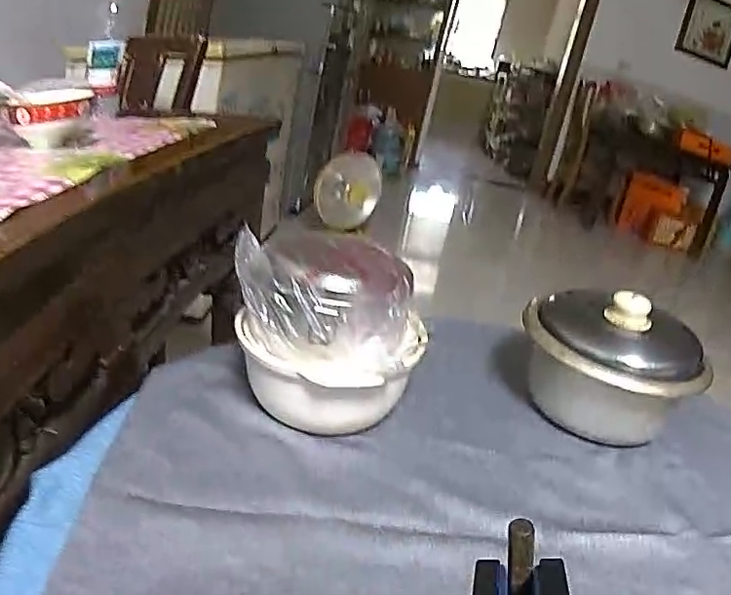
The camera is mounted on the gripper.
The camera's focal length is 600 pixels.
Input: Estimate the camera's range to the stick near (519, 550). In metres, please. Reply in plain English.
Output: From the viewpoint of this photo, the stick near (519, 550) is 0.115 m away.
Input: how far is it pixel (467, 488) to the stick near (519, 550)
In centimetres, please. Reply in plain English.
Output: distance from pixel (467, 488) to the stick near (519, 550) is roughly 40.6 cm
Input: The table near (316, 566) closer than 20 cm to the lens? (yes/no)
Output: No.
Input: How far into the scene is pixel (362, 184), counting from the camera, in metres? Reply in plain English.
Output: Along the camera's viewing axis, pixel (362, 184) is 2.670 m out.
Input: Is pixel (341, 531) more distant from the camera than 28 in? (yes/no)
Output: No.
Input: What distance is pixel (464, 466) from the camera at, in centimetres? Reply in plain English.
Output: Pixel (464, 466) lies at roughly 52.6 cm from the camera.
